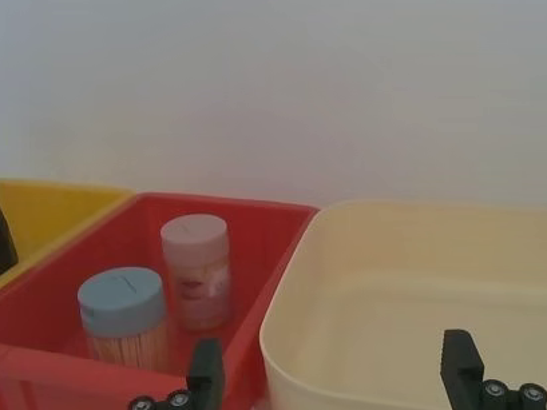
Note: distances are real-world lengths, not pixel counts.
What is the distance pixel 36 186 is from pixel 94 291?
0.271 meters

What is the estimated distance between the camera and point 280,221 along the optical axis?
1.575 ft

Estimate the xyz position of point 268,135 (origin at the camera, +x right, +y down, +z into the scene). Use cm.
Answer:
(-0.5, -6.9, 53.5)

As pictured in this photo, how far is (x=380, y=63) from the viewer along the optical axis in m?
0.474

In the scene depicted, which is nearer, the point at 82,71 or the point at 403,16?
the point at 403,16

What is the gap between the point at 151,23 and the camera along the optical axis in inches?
20.71

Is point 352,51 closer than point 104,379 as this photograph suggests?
No

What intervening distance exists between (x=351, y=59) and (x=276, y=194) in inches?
6.17

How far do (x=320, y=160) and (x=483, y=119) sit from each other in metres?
0.159

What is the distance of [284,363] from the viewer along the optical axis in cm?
34.8

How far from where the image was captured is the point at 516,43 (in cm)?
42.9

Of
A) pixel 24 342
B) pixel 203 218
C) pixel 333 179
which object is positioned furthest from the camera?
pixel 333 179

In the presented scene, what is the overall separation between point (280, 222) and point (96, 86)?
0.832ft

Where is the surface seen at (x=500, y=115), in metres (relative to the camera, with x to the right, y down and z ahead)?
(0.202, -0.080, 0.458)

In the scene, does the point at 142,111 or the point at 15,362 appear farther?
the point at 142,111

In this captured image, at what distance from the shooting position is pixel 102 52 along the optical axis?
0.556 metres

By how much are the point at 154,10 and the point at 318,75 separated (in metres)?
0.171

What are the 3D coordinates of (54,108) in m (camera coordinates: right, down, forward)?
(-0.238, -0.104, 0.593)

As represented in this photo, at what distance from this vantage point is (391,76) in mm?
475

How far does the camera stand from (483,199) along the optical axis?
49.0 cm

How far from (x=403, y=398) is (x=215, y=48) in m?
0.358

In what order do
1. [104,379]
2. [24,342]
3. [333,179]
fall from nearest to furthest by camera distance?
[104,379] → [24,342] → [333,179]

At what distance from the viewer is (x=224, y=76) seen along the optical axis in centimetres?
52.4
